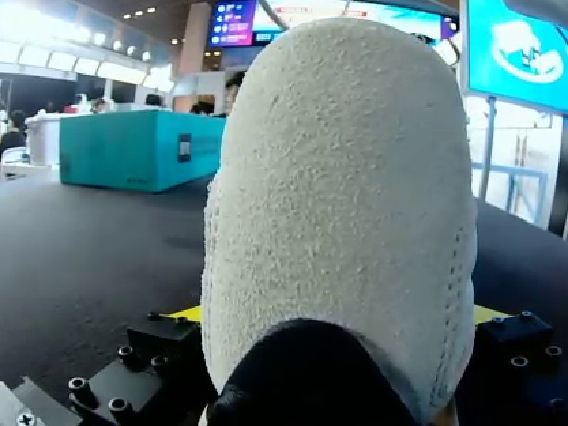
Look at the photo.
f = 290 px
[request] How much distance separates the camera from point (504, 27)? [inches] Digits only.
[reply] 38.9
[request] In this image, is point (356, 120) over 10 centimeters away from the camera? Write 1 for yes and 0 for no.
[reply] 0
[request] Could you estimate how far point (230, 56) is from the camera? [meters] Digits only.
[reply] 5.994
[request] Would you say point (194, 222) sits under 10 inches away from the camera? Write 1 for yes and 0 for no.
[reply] 0
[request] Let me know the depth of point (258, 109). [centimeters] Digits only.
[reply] 6.6
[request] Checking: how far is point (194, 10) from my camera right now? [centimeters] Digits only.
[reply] 566.0
